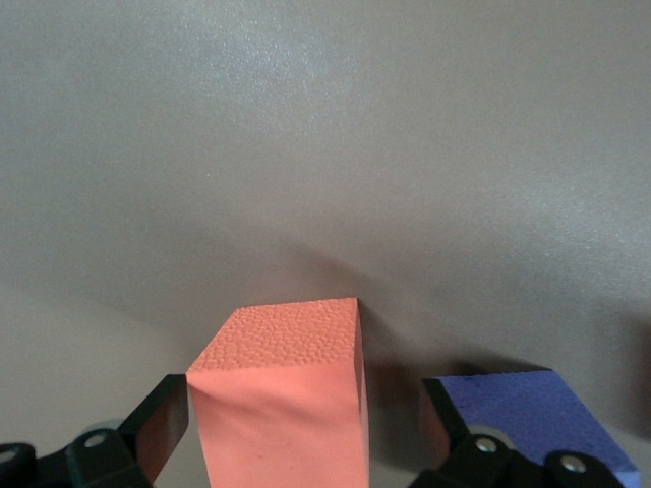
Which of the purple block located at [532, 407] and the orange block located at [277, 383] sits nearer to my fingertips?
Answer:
The orange block.
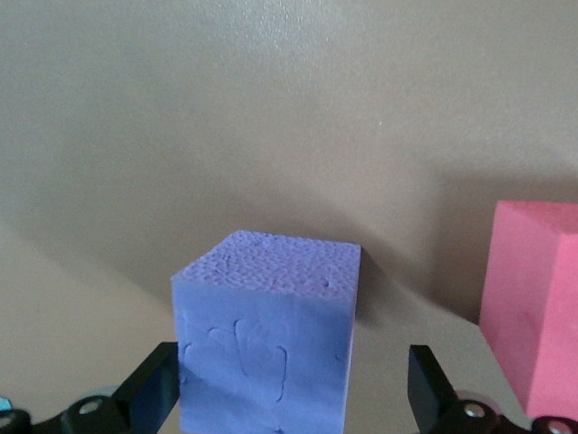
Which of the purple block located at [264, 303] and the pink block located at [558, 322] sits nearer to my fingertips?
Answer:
The purple block.
